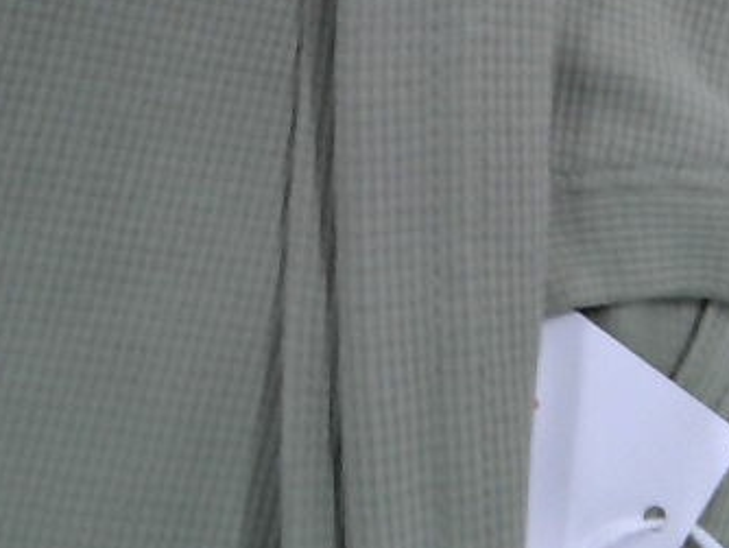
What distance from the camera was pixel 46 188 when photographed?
152 mm

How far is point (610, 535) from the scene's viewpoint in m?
0.167

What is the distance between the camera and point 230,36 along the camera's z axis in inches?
6.15

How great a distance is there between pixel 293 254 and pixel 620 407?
0.060 meters

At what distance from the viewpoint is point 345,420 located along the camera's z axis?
157 mm

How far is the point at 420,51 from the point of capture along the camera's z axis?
6.31 inches

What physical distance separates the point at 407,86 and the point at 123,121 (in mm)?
45

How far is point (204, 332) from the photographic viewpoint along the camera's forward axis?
0.509 feet

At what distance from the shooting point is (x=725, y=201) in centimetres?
17.3

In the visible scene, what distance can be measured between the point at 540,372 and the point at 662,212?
0.035 metres

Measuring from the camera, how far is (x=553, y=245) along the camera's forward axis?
0.556 ft

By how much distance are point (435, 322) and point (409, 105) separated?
0.035 metres

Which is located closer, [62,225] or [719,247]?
[62,225]

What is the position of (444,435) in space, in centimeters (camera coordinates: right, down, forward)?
(1.3, 2.5, 16.1)

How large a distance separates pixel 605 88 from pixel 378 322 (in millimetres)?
56

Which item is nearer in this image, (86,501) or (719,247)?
(86,501)

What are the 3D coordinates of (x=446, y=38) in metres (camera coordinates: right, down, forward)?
(0.013, -0.038, 0.161)

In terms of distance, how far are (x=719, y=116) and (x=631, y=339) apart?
41 mm

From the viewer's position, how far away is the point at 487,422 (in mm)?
162

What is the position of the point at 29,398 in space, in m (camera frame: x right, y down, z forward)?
(-0.050, 0.019, 0.152)
